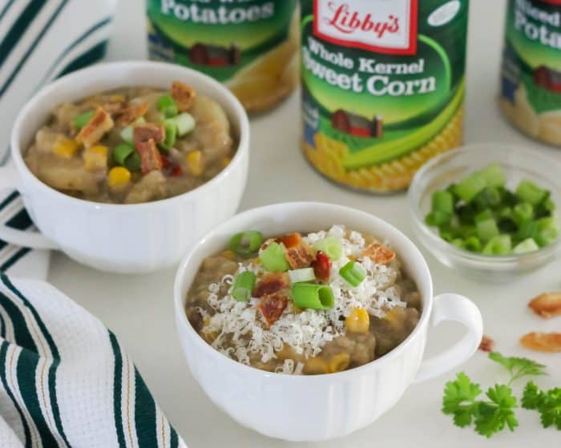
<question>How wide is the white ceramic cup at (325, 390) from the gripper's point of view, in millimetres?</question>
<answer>95mm, roughly.</answer>
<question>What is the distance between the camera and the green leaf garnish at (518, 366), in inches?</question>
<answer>Roughly 30.4in from the viewpoint.</answer>
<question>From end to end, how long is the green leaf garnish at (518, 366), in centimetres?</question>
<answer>2.6cm.</answer>
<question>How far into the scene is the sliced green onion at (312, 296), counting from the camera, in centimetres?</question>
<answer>71.1cm from the camera.</answer>
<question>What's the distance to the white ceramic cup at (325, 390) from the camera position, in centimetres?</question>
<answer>Somewhere near 69.0cm.</answer>
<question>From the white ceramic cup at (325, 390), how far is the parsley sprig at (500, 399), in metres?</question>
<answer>Roughly 0.093m in a straight line.</answer>
